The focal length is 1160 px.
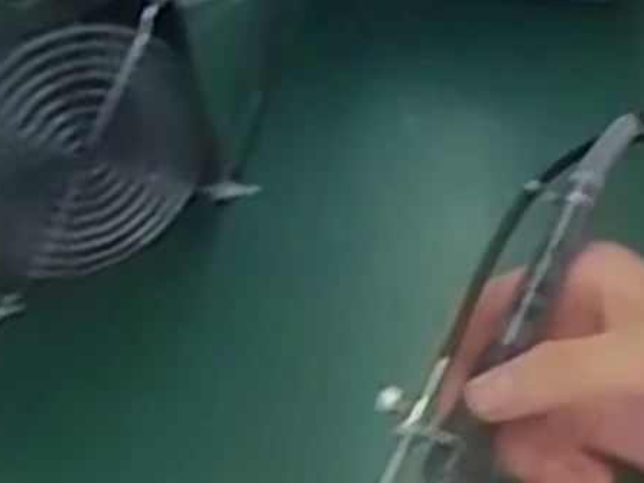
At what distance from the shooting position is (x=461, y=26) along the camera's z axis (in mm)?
683

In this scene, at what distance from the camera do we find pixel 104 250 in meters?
0.523

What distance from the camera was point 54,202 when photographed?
1.636ft

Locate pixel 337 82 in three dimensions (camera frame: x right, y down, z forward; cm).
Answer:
(1.1, -10.1, 76.1)

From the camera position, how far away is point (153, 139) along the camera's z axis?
519 millimetres

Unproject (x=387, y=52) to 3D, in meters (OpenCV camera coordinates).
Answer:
(0.041, -0.114, 0.724)

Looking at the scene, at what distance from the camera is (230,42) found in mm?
734

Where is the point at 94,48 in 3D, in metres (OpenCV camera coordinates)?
(-0.089, -0.076, 0.480)

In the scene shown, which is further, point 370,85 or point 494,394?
point 370,85

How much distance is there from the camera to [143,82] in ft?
1.647

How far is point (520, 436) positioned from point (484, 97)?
0.406 metres

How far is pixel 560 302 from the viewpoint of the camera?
0.381 metres

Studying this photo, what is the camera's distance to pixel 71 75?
481 millimetres

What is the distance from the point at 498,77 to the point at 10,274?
0.340 m

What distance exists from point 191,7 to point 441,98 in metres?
0.165

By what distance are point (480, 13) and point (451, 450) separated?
36.5cm

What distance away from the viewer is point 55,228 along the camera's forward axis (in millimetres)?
504

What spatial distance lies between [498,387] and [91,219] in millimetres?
224

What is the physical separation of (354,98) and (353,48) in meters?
0.047
